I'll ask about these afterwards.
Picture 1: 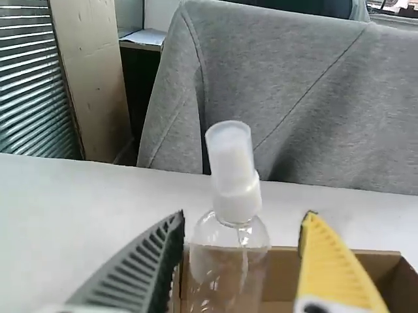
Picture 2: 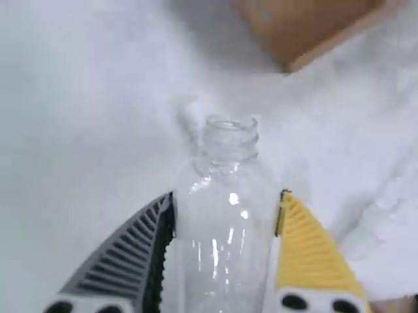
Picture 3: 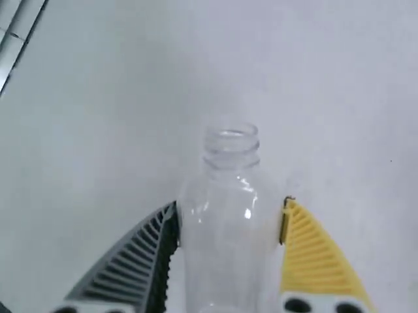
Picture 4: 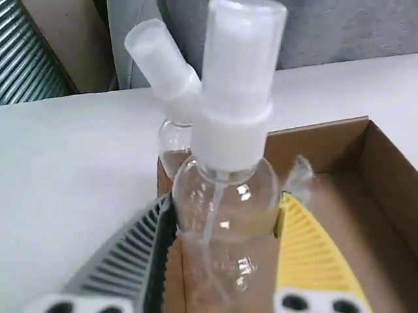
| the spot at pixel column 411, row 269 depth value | 0.199 meters |
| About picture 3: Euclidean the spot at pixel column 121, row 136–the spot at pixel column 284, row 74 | 0.159 meters |
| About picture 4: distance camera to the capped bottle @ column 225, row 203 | 0.109 meters |
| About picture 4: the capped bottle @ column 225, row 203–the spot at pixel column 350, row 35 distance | 0.351 meters |
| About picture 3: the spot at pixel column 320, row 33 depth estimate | 0.249 meters |
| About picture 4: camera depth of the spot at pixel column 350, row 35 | 0.367 meters |
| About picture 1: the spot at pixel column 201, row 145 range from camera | 0.404 meters |
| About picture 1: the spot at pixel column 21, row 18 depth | 0.819 meters |
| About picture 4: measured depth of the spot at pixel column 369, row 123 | 0.228 meters |
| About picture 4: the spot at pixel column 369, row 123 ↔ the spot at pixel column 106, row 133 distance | 0.296 meters |
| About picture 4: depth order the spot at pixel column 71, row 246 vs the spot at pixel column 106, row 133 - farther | the spot at pixel column 106, row 133 |
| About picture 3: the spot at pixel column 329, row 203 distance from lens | 0.233 meters |
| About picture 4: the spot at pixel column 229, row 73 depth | 0.086 meters |
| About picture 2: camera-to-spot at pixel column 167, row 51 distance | 0.205 meters |
